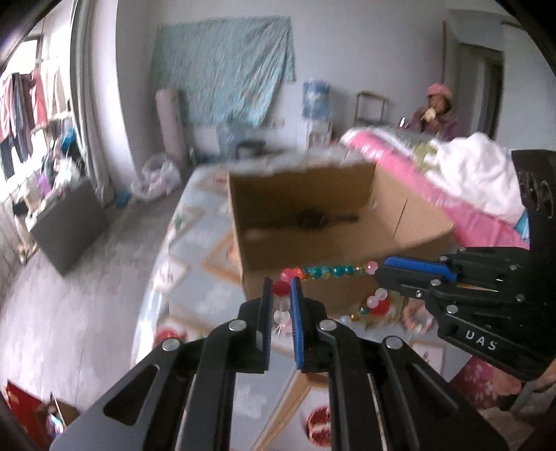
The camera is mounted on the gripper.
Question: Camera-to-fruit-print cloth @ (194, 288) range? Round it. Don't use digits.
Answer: Thirty centimetres

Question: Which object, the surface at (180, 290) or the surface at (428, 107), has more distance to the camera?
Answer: The surface at (428, 107)

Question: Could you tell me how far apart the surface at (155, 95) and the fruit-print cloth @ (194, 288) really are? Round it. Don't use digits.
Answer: Two hundred seven centimetres

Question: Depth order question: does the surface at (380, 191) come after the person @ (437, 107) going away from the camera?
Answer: No

